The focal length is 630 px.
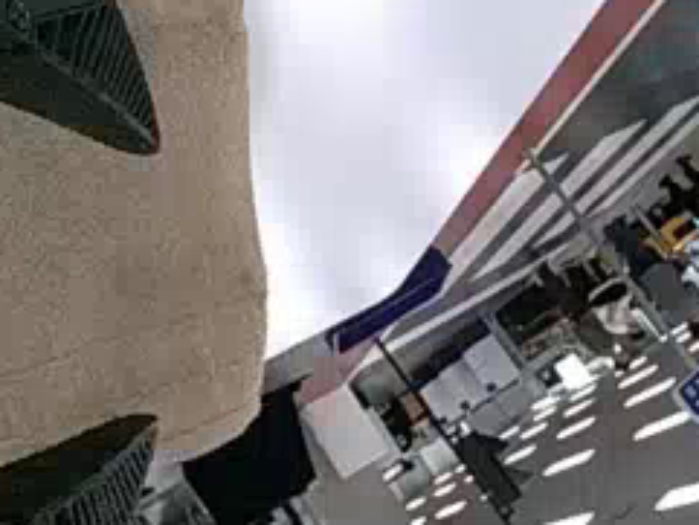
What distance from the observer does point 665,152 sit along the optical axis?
5958 millimetres

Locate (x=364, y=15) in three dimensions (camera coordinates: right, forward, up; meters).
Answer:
(0.009, 0.364, 0.141)

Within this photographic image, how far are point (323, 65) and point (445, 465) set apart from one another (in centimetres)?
902.0

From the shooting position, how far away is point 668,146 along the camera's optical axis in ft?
19.41

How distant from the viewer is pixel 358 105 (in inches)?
17.56

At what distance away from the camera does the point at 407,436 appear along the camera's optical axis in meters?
8.69

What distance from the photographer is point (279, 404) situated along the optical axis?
182.75 inches

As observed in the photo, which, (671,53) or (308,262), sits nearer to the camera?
(308,262)

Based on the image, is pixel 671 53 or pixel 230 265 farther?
pixel 671 53

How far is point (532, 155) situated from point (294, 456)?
2.68 metres

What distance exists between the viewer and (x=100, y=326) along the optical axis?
296mm

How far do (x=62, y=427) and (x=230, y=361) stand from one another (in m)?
0.08

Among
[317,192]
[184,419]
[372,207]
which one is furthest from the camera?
[372,207]

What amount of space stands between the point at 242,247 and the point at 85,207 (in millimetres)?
80

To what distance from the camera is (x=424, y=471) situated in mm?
8787

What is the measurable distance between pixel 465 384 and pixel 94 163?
8988mm

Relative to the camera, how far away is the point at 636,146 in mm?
5152

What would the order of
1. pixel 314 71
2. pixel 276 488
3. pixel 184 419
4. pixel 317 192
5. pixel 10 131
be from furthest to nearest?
pixel 276 488 > pixel 317 192 > pixel 314 71 > pixel 184 419 > pixel 10 131

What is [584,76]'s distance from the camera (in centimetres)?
311.0

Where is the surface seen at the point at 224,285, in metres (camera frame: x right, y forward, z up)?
(-0.063, 0.326, -0.012)

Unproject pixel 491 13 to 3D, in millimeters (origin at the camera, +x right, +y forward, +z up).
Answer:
(99, 436, 173)

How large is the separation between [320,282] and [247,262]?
403mm

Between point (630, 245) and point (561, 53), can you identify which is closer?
point (561, 53)
